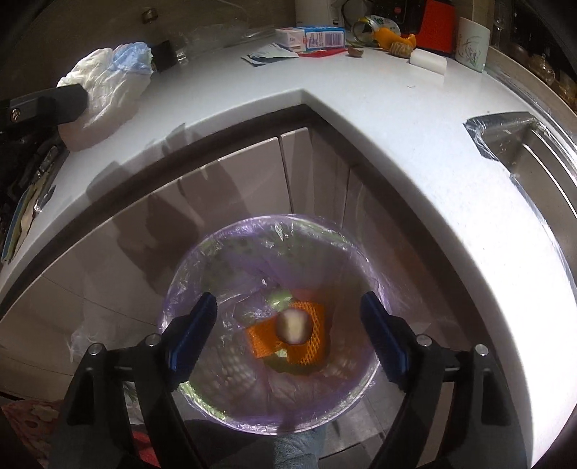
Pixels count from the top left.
Distance of the point at column 237, row 189 from the lens, in cm?
Around 26.8 cm.
Out of the point at column 219, row 152 and the point at column 433, row 138, which is closer in?
The point at column 433, row 138.
the point at column 353, row 245 vs the point at column 168, row 403, which is further away
The point at column 353, row 245.
